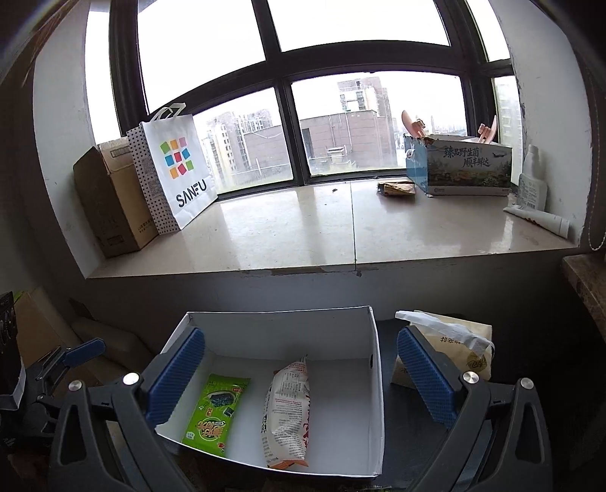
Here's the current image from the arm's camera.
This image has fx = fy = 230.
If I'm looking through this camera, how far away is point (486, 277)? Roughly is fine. 312 millimetres
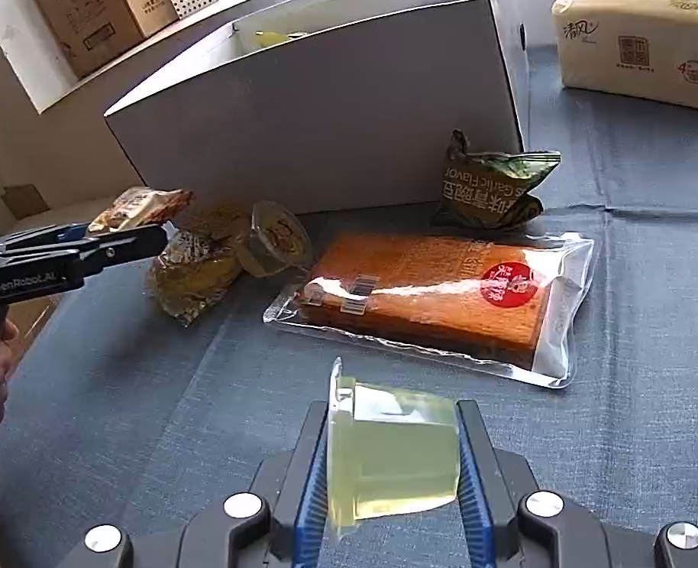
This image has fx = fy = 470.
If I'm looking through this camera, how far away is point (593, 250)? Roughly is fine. 208 millimetres
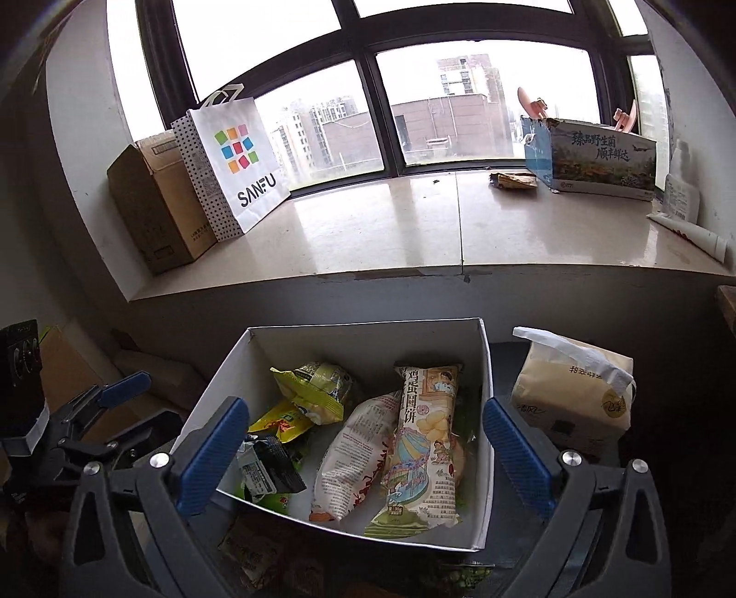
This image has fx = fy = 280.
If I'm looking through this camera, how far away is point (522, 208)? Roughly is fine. 415 millimetres
